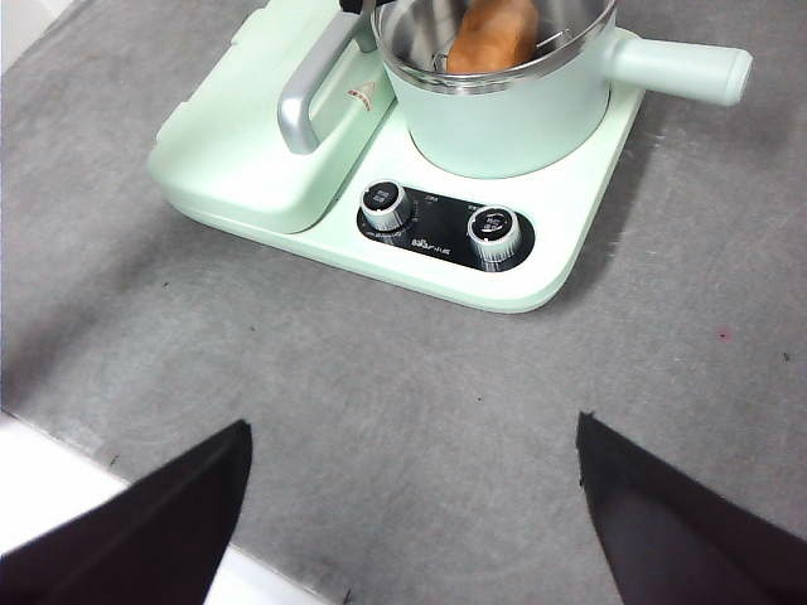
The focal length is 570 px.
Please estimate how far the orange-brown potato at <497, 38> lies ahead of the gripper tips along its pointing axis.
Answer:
30.6 centimetres.
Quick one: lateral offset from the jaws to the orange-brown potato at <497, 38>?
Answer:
Right 5.4 centimetres.
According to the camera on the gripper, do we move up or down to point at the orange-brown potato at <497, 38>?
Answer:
Up.
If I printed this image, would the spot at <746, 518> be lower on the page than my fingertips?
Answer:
Yes.
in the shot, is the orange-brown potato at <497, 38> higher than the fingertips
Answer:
Yes.
